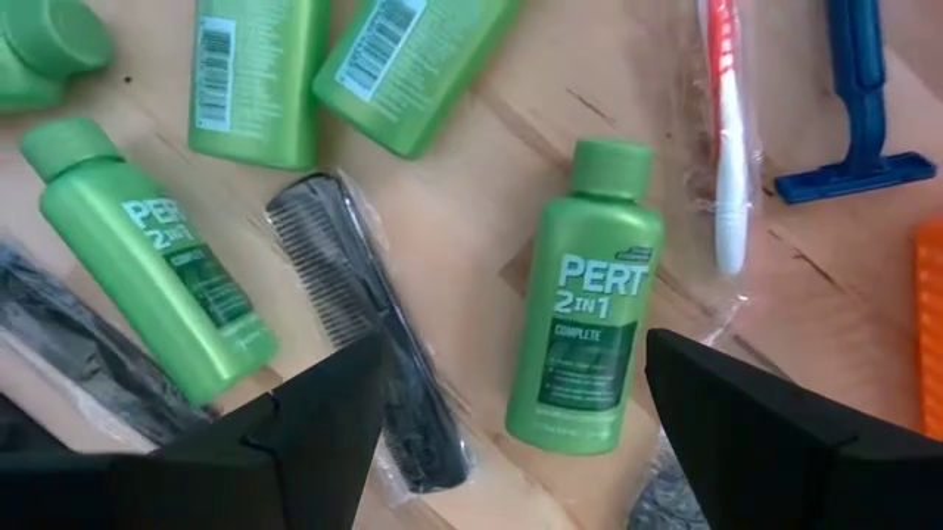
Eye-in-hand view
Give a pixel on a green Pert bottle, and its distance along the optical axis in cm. column 579, row 301, 14 cm
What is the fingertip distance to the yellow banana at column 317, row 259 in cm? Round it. Not found
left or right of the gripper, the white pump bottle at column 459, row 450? No white pump bottle in view
